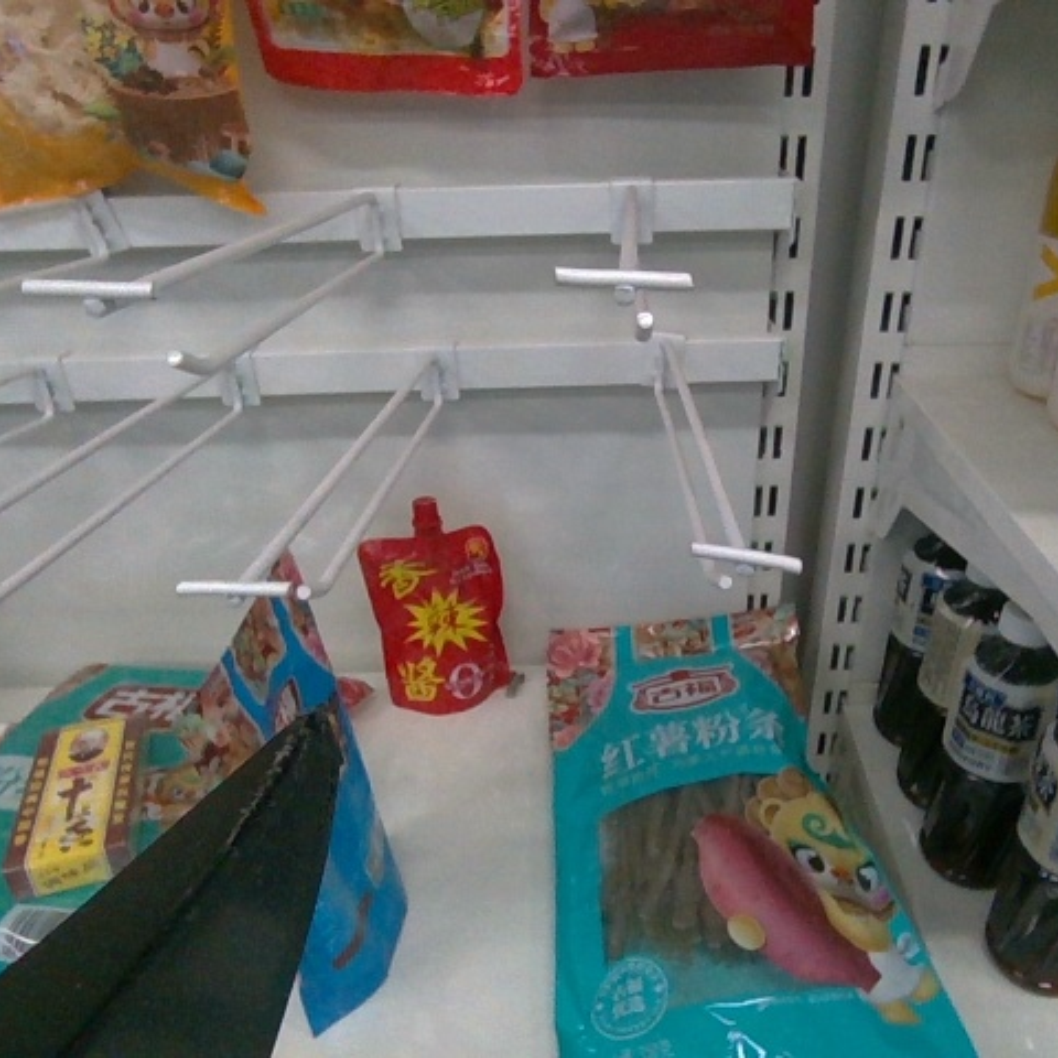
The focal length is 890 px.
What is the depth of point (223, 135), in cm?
47.3
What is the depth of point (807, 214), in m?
0.573
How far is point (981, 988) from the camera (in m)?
0.527
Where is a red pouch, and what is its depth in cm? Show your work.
Pixel: (433, 583)
Endpoints: (377, 618), (502, 590)
Span in pixels = √((502 − 377)² + (618 − 590)²) = 128 px
Physical span ≈ 9.1 cm
Depth = focal length × physical span / span in pixels = 890 × 9.1 / 128 = 63.3 cm
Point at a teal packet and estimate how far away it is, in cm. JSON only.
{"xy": [732, 924], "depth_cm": 45.7}
